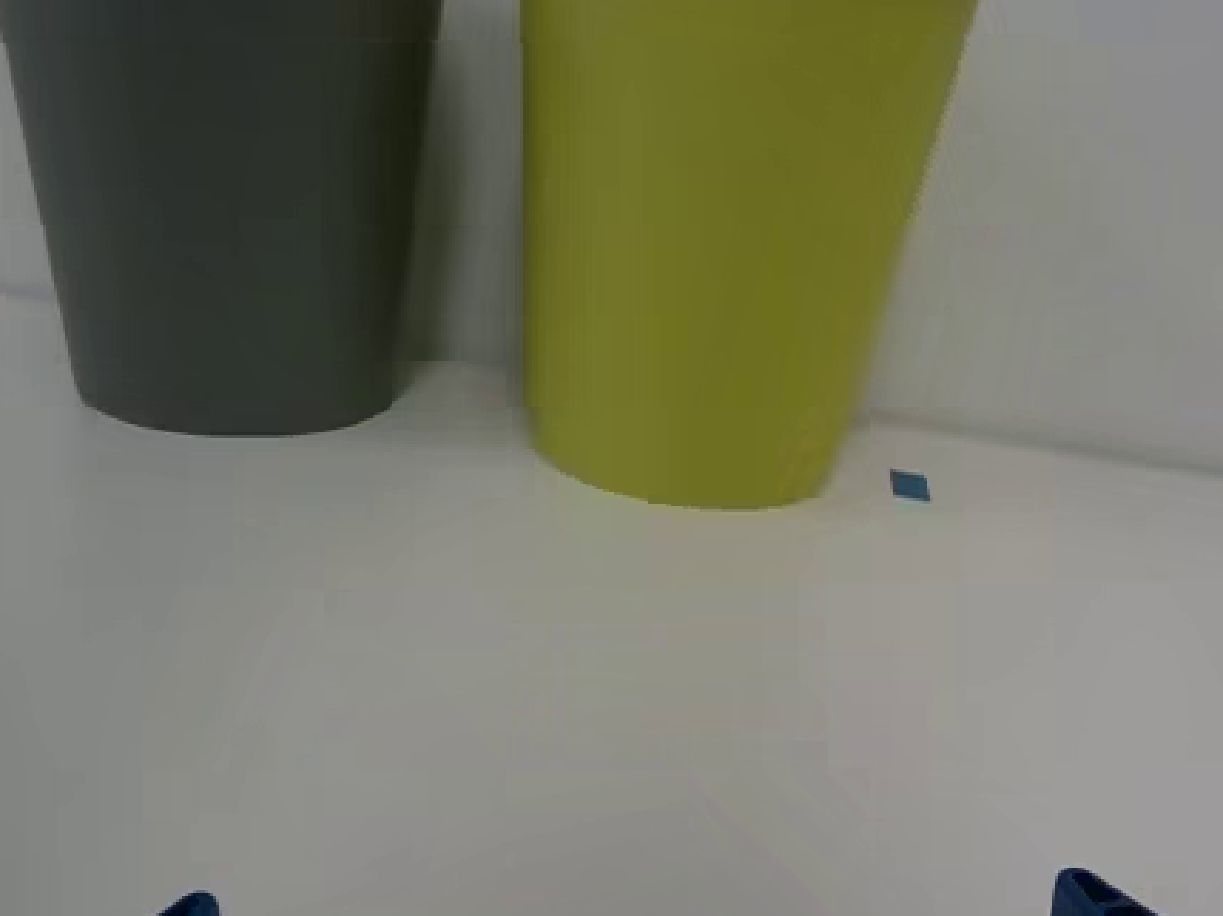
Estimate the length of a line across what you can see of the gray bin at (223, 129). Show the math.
Real size ≈ 16.5 cm
Edges: (22, 125), (415, 174)
Size in the image = √((415 - 22)² + (174 - 125)²) = 396 px
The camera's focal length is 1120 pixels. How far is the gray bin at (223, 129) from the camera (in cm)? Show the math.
Depth = focal length · real size / size in the image = 1120 · 16.5 / 396 = 46.7 cm
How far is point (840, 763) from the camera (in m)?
0.338
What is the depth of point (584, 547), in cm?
45.6
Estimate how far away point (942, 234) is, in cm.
61.6
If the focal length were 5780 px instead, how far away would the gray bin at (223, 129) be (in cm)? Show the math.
Depth = focal length · real size / size in the image = 5780 · 16.5 / 396 = 240.8 cm
